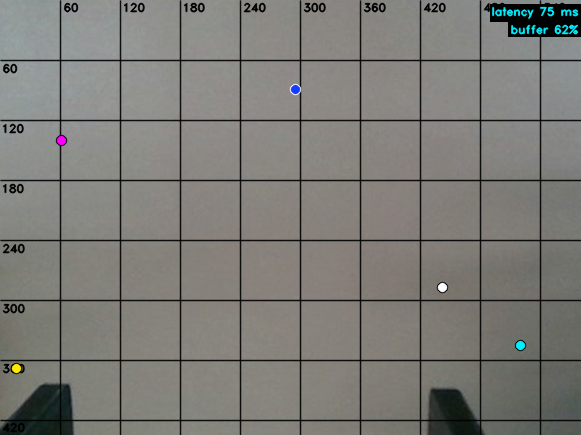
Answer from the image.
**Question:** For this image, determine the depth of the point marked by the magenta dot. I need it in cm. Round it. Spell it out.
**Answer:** Fifty-four centimetres.

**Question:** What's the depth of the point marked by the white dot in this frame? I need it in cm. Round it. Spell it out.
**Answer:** Fifty-seven centimetres.

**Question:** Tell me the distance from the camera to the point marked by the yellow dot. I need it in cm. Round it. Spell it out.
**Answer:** Fifty-nine centimetres.

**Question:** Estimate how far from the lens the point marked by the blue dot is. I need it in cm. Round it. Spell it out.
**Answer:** Fifty-three centimetres.

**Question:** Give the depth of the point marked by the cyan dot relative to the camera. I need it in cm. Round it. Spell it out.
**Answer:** Fifty-eight centimetres.

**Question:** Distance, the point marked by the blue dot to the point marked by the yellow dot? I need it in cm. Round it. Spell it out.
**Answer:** Thirty-seven centimetres.

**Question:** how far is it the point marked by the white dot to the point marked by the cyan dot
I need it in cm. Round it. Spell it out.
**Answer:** Ten centimetres.

